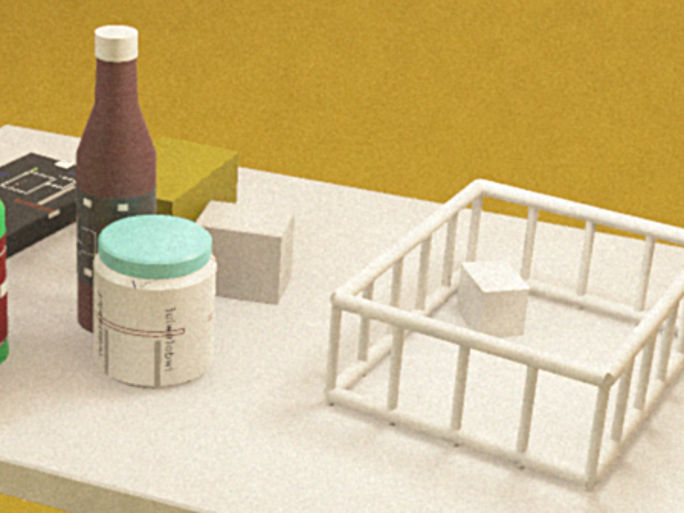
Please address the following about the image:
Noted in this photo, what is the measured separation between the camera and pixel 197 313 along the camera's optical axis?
1.091 meters

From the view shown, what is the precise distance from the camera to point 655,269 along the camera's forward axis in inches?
52.94

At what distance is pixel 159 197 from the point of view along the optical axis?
120.2 cm

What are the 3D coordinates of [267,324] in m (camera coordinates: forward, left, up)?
(1.207, 0.058, -0.053)

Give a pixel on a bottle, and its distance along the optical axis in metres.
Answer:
(112,158), 1.112 metres

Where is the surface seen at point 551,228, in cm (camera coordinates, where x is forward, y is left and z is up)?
(141.0, -18.7, 2.5)

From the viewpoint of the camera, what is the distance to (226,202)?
129.9 cm

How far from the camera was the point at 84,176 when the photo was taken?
1.123 meters

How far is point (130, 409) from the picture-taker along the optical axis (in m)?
1.078

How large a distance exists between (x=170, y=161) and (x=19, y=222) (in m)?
0.142

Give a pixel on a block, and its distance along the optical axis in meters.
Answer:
[249,251], 1.220 meters

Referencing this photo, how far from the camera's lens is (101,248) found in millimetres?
1079

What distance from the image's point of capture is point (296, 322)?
47.73 inches
